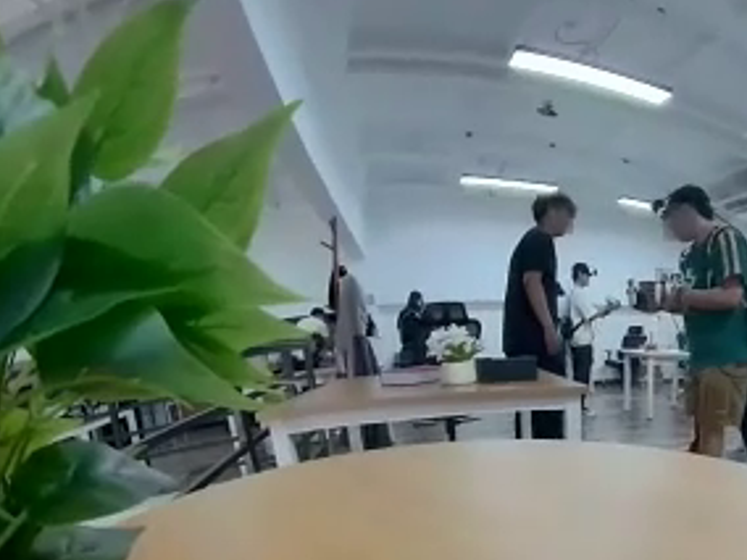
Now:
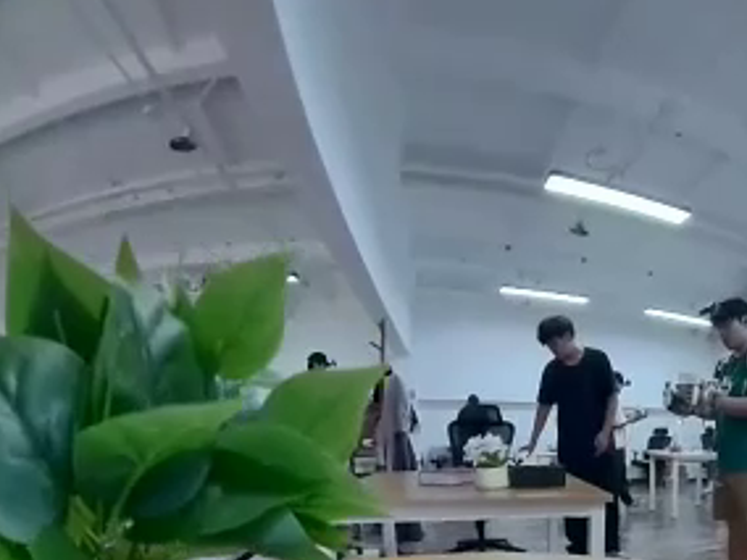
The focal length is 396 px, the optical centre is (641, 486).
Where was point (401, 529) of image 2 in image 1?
[367, 432]
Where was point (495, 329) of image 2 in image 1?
[458, 226]
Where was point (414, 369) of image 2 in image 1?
[370, 272]
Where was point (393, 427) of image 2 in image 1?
[351, 330]
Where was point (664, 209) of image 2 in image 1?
[642, 87]
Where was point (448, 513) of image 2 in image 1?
[414, 411]
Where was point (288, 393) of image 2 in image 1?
[171, 193]
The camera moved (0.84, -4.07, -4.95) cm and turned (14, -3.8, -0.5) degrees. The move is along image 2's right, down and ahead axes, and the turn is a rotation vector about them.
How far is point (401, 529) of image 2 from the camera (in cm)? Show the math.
Match in image 1: (367, 432)
Lens distortion: too large to triangulate
Depth by eye ≈ 256.8 cm
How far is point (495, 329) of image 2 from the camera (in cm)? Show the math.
Match in image 1: (458, 226)
Lens distortion: too large to triangulate
Depth by eye ≈ 565.5 cm
